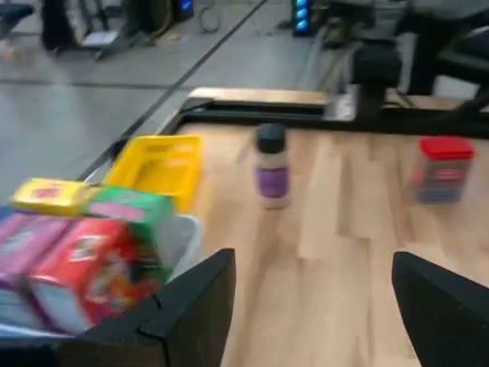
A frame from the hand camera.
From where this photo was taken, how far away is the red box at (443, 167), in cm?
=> Around 47.0 cm
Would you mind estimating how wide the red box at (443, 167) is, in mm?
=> Around 65 mm
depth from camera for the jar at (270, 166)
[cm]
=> Around 46.0 cm
